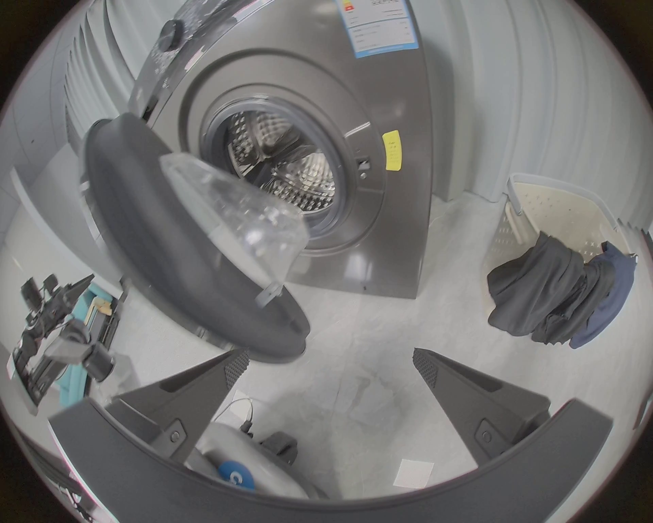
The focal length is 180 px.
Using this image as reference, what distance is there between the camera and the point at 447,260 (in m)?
0.578

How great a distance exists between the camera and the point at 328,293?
0.671m

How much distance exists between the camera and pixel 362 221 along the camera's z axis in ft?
1.060

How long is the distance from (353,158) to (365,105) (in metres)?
0.077

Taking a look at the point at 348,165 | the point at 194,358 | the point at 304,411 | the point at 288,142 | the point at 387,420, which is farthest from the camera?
the point at 194,358

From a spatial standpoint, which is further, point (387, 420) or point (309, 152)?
point (309, 152)

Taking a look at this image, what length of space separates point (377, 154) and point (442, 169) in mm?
614

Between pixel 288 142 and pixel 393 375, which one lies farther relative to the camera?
pixel 288 142

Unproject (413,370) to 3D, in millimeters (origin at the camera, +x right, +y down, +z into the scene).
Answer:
(241, 307, 419)

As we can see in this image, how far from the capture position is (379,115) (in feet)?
0.556

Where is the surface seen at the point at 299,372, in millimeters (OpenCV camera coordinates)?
(-91, 365, 522)

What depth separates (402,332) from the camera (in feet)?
1.624

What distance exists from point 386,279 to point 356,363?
0.269 meters

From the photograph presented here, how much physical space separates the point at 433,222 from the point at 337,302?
53.6 cm

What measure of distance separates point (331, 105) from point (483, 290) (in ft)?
2.134

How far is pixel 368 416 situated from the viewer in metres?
0.384

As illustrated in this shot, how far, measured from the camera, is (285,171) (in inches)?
23.34

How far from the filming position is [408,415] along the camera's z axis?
0.351 m

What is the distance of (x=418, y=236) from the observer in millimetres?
306

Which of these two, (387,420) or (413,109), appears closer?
(413,109)

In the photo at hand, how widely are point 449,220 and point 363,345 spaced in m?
0.629

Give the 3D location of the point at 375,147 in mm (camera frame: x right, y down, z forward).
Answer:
(64, -150, 207)

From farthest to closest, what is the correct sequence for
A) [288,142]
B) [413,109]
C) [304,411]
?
[288,142] → [304,411] → [413,109]
